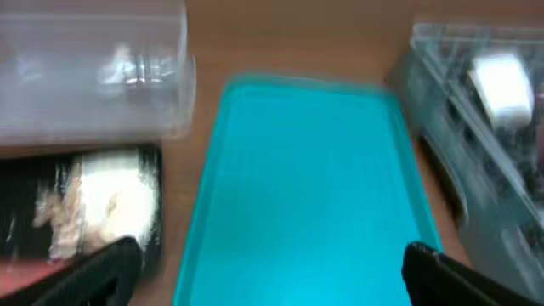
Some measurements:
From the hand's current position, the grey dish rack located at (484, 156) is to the right.
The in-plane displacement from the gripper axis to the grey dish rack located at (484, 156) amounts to 25.8 centimeters right and 7.7 centimeters down.
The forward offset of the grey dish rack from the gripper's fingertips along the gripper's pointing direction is 22.7 centimeters.
